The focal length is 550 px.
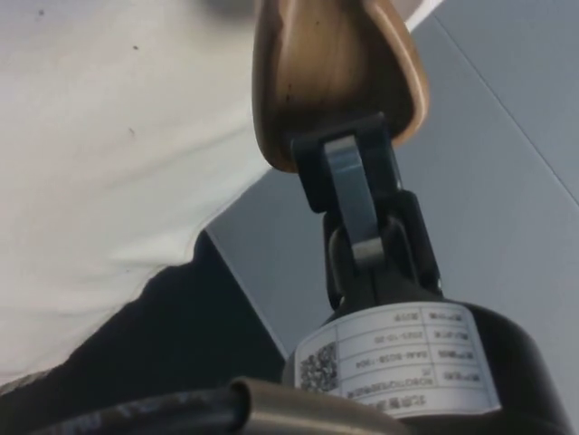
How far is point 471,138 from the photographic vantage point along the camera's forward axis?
1.242 m

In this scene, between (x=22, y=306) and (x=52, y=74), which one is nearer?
(x=52, y=74)

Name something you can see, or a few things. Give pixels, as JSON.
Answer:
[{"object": "cup", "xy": [329, 78]}]

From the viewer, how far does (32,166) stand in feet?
1.189

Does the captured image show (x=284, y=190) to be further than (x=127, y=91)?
Yes

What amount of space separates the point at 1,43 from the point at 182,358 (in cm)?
109.9

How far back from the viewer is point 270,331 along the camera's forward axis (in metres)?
1.433

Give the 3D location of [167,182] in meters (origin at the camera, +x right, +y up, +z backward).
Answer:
(-0.116, 0.042, -0.516)

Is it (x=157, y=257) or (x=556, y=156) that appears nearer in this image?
(x=157, y=257)

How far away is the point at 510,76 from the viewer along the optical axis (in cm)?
120.6

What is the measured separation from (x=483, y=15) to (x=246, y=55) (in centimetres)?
100.5

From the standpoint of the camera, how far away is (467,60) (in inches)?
48.70

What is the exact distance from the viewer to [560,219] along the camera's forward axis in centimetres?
117.7

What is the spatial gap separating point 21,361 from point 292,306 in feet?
2.395

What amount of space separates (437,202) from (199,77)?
979 millimetres

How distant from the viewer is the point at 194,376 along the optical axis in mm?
1274

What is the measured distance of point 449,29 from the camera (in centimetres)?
125.4

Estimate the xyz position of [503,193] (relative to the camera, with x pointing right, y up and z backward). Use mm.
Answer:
(468, 75, -1222)
